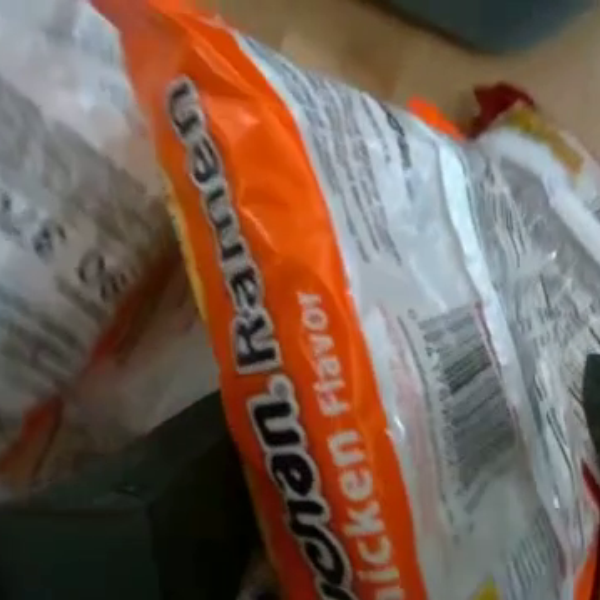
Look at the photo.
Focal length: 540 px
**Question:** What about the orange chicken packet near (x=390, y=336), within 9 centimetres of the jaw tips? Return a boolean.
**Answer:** True

